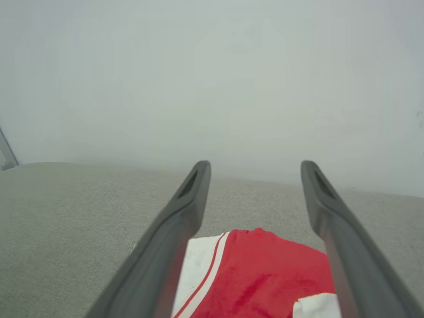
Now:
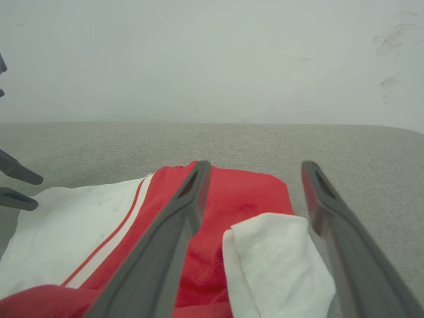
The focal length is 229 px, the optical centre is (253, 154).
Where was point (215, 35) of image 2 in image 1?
[272, 106]
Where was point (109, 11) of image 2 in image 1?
[189, 84]
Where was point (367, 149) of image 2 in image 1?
[408, 226]
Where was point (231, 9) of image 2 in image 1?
[287, 87]
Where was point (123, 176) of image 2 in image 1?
[199, 232]
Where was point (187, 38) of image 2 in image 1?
[248, 107]
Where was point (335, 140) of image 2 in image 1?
[377, 213]
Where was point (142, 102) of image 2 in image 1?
[204, 154]
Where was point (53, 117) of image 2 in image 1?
[130, 159]
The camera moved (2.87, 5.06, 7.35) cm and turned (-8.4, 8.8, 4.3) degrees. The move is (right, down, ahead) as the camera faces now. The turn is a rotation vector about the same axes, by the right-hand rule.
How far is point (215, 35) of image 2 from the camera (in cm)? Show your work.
Match in image 1: (272, 106)
Lens distortion: small
With the camera's turn undone = (272, 106) rotated by (8.4, -8.8, -4.3) degrees = (232, 70)
Parallax in y = 70 - 35 = 35 px
Pixels from centre = 70 - 154 = -84 px
Depth = (focal length * move down - pixels from centre * move ahead) / parallax = (229 * 5.06 - (-84) * 7.35) / 35 = (1158.74 - (-617.4)) / 35 = 1776.14 / 35 = 50.7 cm
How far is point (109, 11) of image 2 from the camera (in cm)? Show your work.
Match in image 1: (189, 84)
Lens distortion: too large to triangulate
Estimated depth: about 47.8 cm
